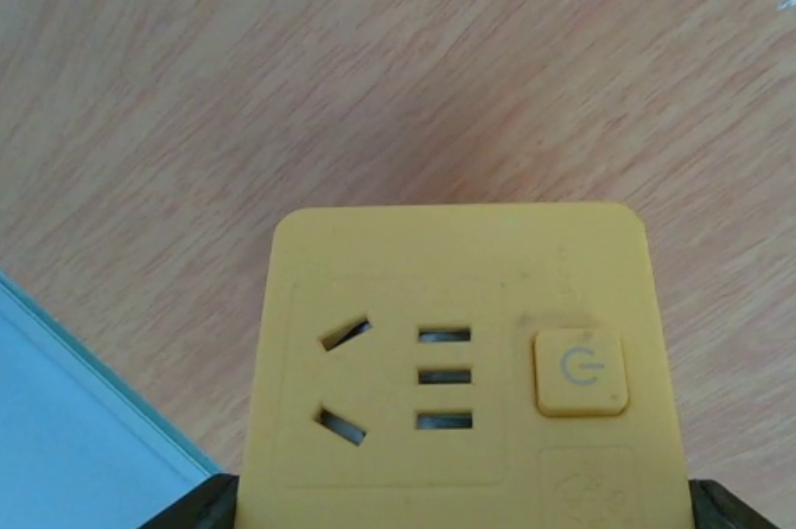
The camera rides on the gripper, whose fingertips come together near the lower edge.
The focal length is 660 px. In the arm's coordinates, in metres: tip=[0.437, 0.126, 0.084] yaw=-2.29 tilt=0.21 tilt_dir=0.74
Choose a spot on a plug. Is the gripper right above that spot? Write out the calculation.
Plug: pixel (462, 450)
Going straight down, the gripper lands at: (464, 510)
Error right in the picture ≈ 0.001 m
Error up in the picture ≈ 0.014 m
Picture right, in the arm's axes = (cos(yaw), sin(yaw)) = (cos(-2.29), sin(-2.29)) = (-0.659, -0.752)
Picture up, in the arm's axes = (-sin(yaw), cos(yaw)) = (0.752, -0.659)
Move = error right × picture right + error up × picture up = 0.001 × (-0.659, -0.752) + 0.014 × (0.752, -0.659) = (0.010, -0.010) m
New position = tip + move = (0.437, 0.126) + (0.010, -0.010) = (0.447, 0.116) m
Length of the move = √(0.010² + (-0.010)²) = 0.014 m
Lined up (within 0.02 m)? 0.014 < 0.02, so yes
